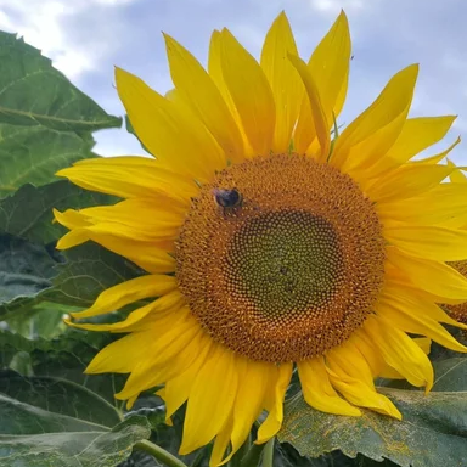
Estimate how far from the lens the yellow petal at (326,80) is. Report lengths in cm.
56.2 cm

Estimate how far from the lens the brown seed disc at (281,257) is. Report lengths in cm.
60.2 cm

Estimate how far from the lens the large sunflower head at (275,240) is. Report lengths in cm.
60.0 cm

What's the physical length of the yellow petal at (326,80)? Report lengths in cm.
7.7 cm

Jaw opening for the brown seed disc at (281,257)? Report lengths in cm.
11.9 cm

